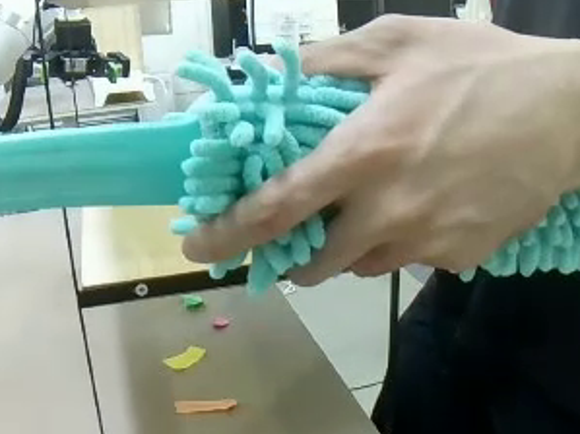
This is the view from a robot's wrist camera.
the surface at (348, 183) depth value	24.5 centimeters.
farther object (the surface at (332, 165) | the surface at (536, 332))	The surface at (536, 332).
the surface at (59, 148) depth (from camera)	26.4 centimeters.
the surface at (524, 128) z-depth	23.8 centimeters.
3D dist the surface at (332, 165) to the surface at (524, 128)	6.9 centimeters.
